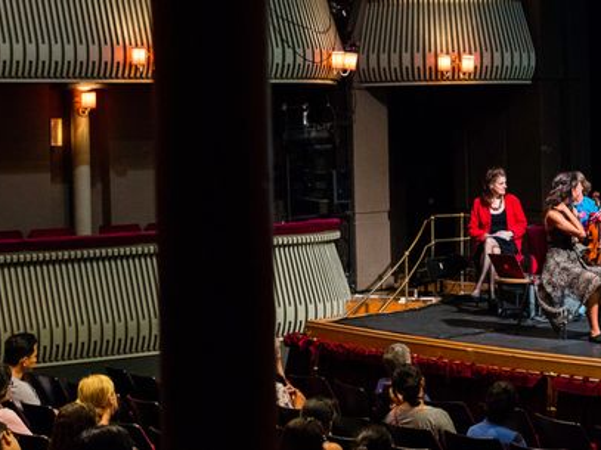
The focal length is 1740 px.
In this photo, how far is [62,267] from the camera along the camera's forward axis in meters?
12.7

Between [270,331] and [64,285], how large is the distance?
32.6ft

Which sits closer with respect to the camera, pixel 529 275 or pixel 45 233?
pixel 529 275

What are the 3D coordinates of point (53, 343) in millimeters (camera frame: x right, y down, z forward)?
(-1760, 845, 12548)

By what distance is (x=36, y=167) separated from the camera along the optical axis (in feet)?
50.0

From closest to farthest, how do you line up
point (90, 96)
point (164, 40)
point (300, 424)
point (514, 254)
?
point (164, 40), point (300, 424), point (514, 254), point (90, 96)

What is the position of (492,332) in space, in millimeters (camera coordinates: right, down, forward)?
(1266, 712, 11404)

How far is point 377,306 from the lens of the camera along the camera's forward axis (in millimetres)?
14839

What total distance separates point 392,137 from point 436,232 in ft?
3.48

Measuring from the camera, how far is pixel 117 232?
1364cm

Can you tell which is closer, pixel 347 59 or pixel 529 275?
pixel 529 275

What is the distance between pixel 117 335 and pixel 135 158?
10.5 ft

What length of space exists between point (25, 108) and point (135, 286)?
9.27 feet

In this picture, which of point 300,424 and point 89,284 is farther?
point 89,284

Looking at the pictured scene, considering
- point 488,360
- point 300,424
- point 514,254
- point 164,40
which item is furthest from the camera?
point 514,254

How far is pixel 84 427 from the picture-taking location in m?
6.08

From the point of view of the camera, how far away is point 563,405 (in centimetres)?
992

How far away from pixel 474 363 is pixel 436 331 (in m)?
1.09

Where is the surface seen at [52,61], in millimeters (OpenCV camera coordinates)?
(-1920, -1271, 13606)

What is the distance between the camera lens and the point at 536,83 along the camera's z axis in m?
16.0

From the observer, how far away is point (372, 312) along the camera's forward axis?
1451cm

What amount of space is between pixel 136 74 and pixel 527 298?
397 cm

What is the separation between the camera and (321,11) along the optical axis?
14908mm
